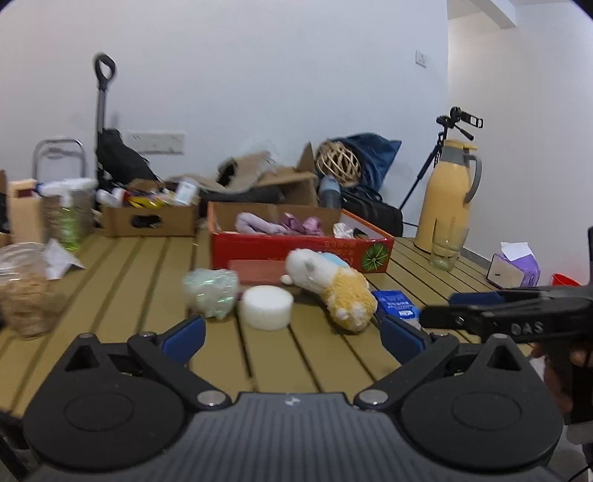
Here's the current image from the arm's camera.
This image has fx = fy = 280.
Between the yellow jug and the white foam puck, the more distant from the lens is the yellow jug.
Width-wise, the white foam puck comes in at 2.5 inches.
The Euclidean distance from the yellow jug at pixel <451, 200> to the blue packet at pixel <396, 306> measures 16.7 inches.
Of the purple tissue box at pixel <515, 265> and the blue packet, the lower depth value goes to the blue packet.
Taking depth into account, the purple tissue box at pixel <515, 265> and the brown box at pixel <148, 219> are 31.6 inches apart.
